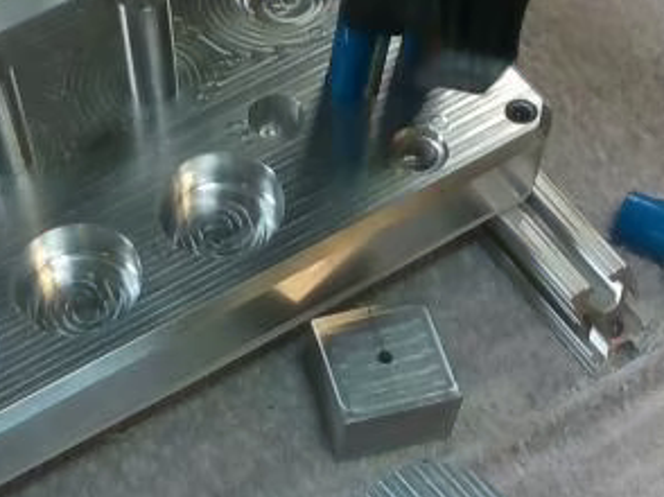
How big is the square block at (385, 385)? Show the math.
Real span ≈ 4.5 cm
Endpoints: (369, 308), (398, 445)
Span in pixels = √((398 − 369)² + (445 − 308)²) = 140 px
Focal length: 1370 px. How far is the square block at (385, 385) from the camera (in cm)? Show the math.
Depth = focal length × real span ÷ span in pixels = 1370 × 4.5 ÷ 140 = 44.0 cm
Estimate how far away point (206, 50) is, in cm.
46.7
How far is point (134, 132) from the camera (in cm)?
45.1
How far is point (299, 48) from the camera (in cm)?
46.6
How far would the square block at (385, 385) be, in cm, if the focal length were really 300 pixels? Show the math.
Depth = focal length × real span ÷ span in pixels = 300 × 4.5 ÷ 140 = 9.6 cm
